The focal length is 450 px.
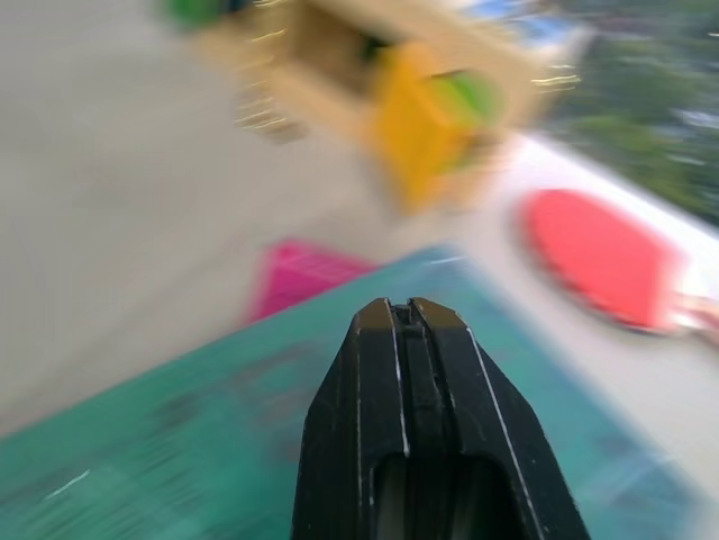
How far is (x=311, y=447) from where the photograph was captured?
0.199ft

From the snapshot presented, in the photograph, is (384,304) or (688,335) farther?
(688,335)

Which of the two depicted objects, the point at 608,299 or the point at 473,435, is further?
the point at 608,299

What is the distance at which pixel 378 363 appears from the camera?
69mm

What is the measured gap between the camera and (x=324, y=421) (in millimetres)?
64

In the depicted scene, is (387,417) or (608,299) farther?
(608,299)

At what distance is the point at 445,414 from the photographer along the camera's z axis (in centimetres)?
6.3

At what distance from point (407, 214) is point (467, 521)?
10.81 inches

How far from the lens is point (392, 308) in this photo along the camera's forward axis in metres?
0.089

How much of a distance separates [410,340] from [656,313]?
0.298 meters

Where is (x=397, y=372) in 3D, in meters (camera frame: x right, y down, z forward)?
(0.007, 0.016, 0.067)

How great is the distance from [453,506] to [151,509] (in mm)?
87

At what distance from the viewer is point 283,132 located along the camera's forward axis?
353mm

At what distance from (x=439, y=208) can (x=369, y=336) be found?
26.2cm

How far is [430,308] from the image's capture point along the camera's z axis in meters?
0.085

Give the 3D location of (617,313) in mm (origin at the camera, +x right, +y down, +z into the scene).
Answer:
(171, 28, 285)

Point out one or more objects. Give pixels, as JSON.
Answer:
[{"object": "teal cover", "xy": [169, 471]}]

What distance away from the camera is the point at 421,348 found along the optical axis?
0.073 metres
